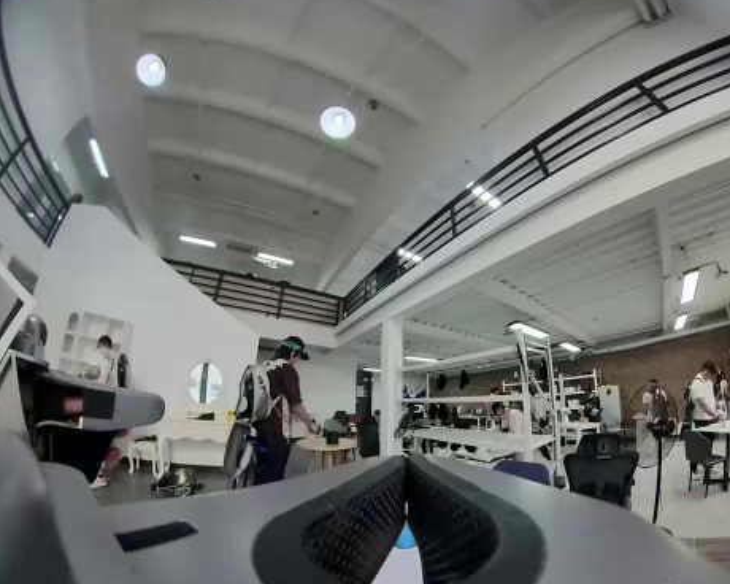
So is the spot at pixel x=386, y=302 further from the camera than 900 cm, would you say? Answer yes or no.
No.
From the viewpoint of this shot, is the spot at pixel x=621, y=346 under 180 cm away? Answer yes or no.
No.
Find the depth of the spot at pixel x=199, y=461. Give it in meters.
About 2.746 m.
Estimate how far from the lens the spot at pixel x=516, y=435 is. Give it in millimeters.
About 1968 mm.
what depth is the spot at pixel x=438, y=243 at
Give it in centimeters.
About 374.6 cm.
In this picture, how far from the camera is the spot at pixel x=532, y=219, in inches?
About 73.3 in.
